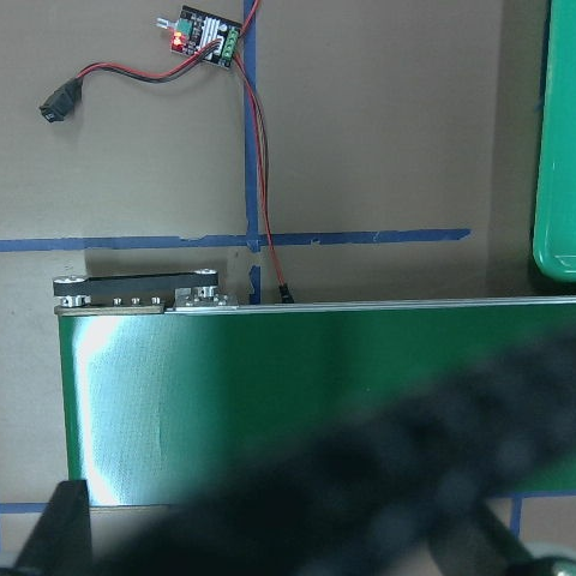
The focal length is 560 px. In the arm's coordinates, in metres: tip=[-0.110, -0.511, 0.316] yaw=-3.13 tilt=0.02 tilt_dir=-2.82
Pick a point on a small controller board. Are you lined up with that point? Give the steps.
Small controller board: at (198, 27)
Spot straight below the gripper: (222, 331)
Gap right in the picture ≈ -0.013 m
Gap up in the picture ≈ 0.236 m
Picture right, in the arm's axes = (cos(yaw), sin(yaw)) = (cos(-3.13), sin(-3.13)) = (-1.000, -0.012)
Picture up, in the arm's axes = (-sin(yaw), cos(yaw)) = (0.012, -1.000)
Move = gap right · picture right + gap up · picture up = -0.013 · (-1.000, -0.012) + 0.236 · (0.012, -1.000) = (0.016, -0.236) m
Target = tip + move = (-0.110, -0.511) + (0.016, -0.236) = (-0.094, -0.747) m
Distance to move = √(0.016² + (-0.236)²) = 0.237 m
Lined up (within 0.02 m)? 0.237 ≥ 0.02, so no
